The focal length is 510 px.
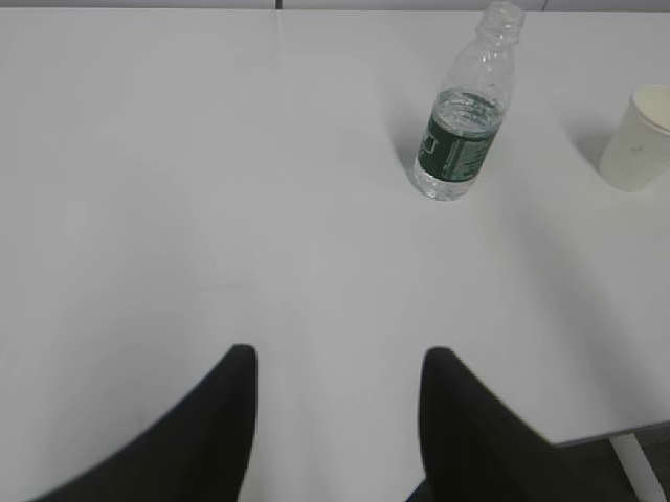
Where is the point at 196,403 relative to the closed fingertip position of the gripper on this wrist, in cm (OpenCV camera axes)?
(-2.6, -0.2, -3.1)

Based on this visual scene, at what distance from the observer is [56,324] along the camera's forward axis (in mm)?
357

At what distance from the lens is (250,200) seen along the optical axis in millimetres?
452

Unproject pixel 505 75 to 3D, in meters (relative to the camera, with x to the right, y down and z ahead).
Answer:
(0.133, -0.124, 0.407)

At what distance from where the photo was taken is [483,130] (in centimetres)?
41.9

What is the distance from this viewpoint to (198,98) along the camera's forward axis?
538mm

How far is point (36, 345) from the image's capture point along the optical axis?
346mm

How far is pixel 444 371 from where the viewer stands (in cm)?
10.4

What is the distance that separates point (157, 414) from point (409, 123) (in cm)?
37.3

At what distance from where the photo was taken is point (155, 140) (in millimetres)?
490

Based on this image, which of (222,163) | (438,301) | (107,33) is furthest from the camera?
(107,33)

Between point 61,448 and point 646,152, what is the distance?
514 mm

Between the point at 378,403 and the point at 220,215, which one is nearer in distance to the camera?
the point at 378,403

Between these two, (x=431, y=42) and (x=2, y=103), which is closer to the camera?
(x=2, y=103)

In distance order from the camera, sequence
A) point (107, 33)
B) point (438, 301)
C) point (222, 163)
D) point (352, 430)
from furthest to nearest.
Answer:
point (107, 33), point (222, 163), point (438, 301), point (352, 430)

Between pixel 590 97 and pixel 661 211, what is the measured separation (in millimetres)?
183

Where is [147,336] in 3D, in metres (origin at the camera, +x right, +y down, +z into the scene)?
(-0.130, 0.071, 0.358)

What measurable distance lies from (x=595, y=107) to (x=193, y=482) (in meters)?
0.646

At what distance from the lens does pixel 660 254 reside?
458mm

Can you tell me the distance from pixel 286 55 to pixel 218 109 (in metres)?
0.129

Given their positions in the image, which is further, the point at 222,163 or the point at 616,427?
the point at 222,163

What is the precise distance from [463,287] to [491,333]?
43 millimetres

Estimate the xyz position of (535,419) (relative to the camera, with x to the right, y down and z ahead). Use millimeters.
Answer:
(134, 124, 347)

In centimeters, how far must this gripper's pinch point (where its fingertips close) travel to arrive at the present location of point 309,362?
24.5

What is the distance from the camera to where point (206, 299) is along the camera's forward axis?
382 mm

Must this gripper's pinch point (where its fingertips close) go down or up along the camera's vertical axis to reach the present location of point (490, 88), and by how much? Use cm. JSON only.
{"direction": "up", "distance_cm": 14.6}

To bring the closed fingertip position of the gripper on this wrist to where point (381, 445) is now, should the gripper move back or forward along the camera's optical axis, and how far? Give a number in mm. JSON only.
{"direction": "forward", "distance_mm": 206}
